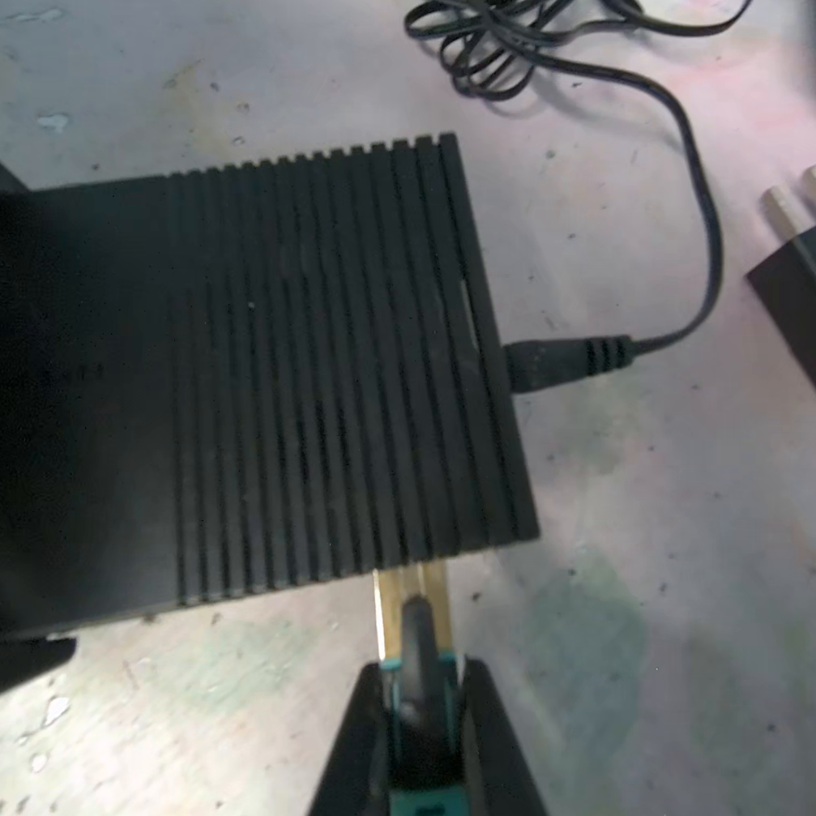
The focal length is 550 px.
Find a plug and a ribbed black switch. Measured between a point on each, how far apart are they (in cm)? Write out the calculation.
Plug: at (409, 602), depth ≈ 7.9 cm
Ribbed black switch: at (342, 374), depth ≈ 8.3 cm
Difference in the image plane ≈ 3.2 cm
Depth difference = 8.3 − 7.9 = 0.4 cm
Straight-line distance = √(difference in the image plane² + depth difference²) = √(3.2² + 0.4²) = 3.2 cm
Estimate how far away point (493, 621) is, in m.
0.134
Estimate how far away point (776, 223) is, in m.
0.168
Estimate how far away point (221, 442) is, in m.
0.080
